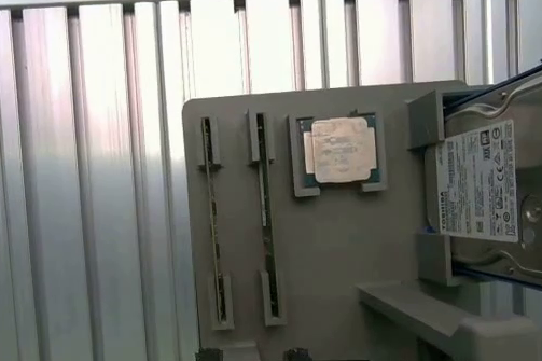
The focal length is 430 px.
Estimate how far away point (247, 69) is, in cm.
30.7
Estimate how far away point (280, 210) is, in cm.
30.3
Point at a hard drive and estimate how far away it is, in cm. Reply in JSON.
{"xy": [498, 177], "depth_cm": 22.1}
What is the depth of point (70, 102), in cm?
30.5
